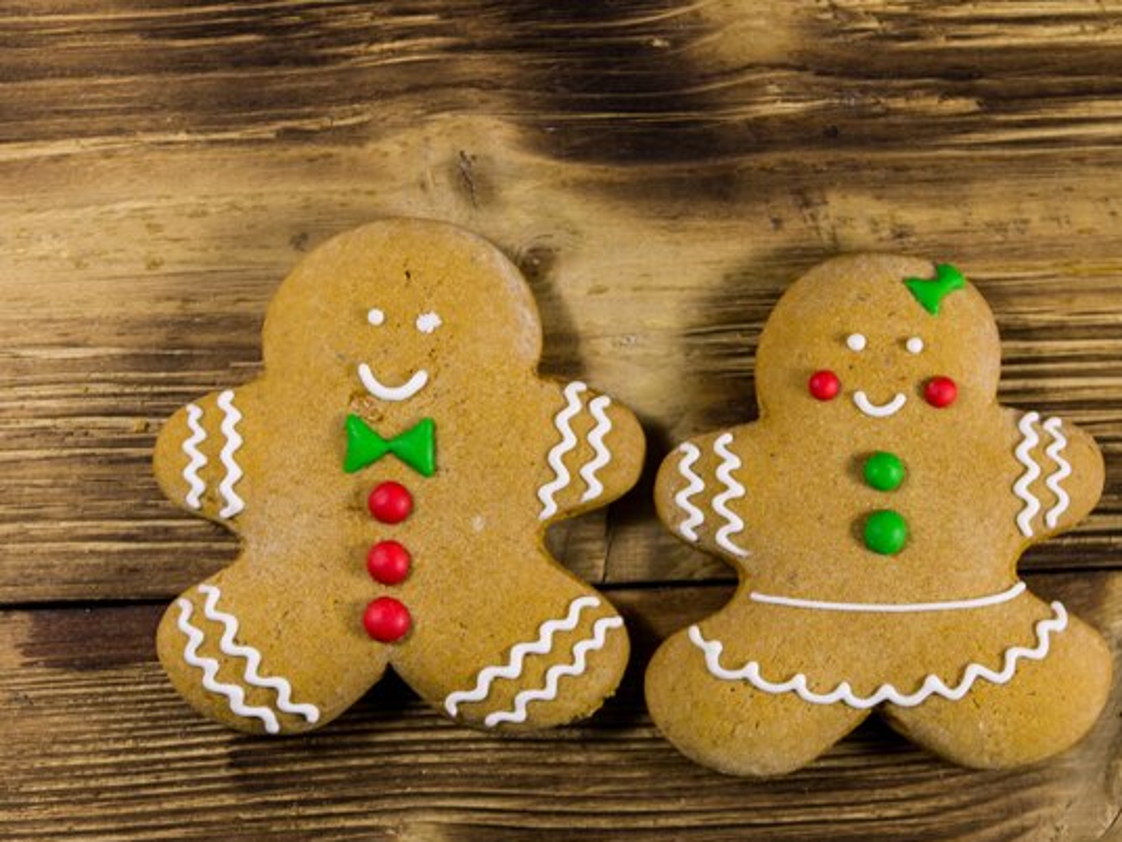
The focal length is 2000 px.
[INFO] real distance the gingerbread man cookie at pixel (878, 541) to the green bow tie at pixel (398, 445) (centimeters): 9.8
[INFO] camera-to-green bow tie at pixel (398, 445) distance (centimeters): 40.1
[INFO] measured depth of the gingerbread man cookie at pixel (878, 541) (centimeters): 39.7
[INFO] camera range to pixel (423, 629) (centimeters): 39.7
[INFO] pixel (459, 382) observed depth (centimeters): 40.6
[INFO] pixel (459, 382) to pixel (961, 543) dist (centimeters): 10.6
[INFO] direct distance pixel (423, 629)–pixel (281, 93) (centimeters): 12.6
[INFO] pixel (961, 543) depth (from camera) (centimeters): 40.1
